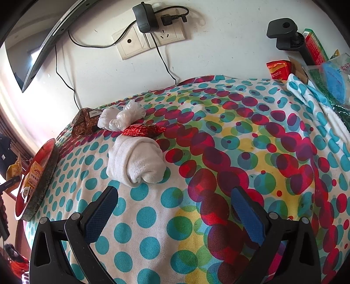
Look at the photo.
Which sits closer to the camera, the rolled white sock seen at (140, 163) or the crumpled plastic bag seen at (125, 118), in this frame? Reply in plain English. The rolled white sock sits closer.
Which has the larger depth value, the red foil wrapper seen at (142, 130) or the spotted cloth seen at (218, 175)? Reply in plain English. Probably the red foil wrapper.
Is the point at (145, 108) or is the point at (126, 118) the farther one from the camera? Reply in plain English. The point at (145, 108) sits farther back.
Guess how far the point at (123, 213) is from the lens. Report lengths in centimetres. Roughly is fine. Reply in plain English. 13 cm.
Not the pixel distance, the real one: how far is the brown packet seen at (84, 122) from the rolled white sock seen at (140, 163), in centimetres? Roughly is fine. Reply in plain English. Around 24 cm, point to point.
